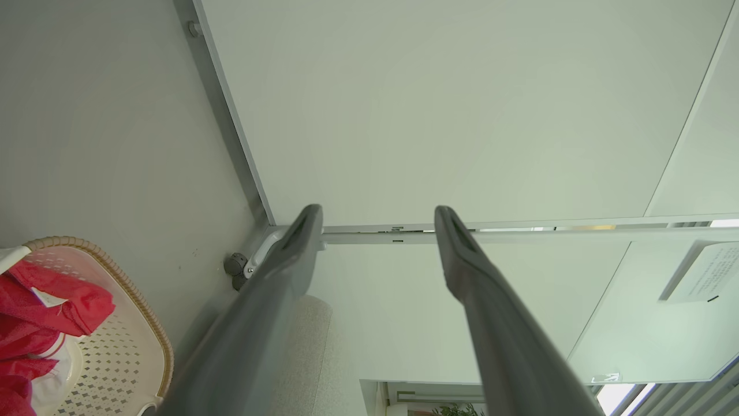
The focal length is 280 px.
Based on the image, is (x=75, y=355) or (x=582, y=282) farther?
(x=582, y=282)

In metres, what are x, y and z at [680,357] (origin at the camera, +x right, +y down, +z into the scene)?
(1.458, 0.645, 1.237)

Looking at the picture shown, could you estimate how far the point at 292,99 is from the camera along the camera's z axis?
736 millimetres

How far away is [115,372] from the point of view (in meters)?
0.414

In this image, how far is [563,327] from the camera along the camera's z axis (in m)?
1.168

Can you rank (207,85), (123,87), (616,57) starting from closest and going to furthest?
(123,87) < (616,57) < (207,85)

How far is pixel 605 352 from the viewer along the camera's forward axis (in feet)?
4.132

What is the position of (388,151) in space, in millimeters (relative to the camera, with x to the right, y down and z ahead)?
(50, -199, 805)

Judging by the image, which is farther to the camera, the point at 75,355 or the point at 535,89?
the point at 535,89

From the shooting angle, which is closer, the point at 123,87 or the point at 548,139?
the point at 123,87

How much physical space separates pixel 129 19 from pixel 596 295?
1603 millimetres

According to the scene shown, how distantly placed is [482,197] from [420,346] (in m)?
0.840

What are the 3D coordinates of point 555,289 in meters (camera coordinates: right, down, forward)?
(0.695, 0.260, 1.050)

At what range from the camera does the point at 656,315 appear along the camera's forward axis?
1096 millimetres

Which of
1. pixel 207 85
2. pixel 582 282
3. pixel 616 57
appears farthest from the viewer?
pixel 582 282

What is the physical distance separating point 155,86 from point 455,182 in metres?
0.794

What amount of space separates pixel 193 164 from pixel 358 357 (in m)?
1.178

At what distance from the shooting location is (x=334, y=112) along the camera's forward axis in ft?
2.462

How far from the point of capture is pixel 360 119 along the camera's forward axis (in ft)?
2.488

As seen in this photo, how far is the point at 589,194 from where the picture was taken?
84.1cm

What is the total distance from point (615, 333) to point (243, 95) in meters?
1.670

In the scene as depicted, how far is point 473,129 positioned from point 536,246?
1.549 ft

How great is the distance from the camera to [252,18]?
63.3cm
